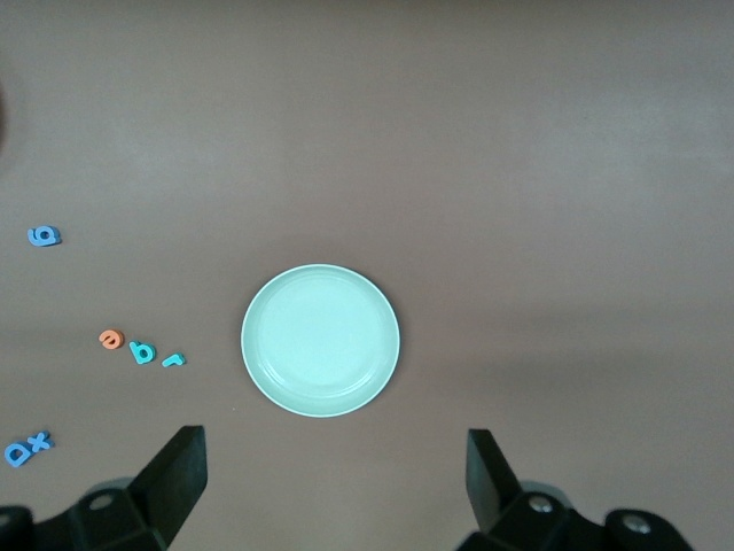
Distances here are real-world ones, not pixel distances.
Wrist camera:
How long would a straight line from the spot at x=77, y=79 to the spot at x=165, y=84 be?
The distance from the spot at x=77, y=79 to the spot at x=165, y=84 is 0.107 meters.
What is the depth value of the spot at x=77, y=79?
The depth at the spot at x=77, y=79 is 0.533 meters.
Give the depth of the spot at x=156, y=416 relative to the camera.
The depth of the spot at x=156, y=416 is 0.594 meters.
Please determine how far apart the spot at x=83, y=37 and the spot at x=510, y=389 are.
A straight line from the spot at x=83, y=37 to the spot at x=510, y=389 would be 0.691 meters long.
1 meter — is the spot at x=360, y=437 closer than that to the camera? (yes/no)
yes
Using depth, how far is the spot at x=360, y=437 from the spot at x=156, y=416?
Taking depth into account, the spot at x=360, y=437 and the spot at x=156, y=416 are 0.276 meters apart.
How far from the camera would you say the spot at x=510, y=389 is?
The range from the camera to the spot at x=510, y=389 is 0.590 meters.
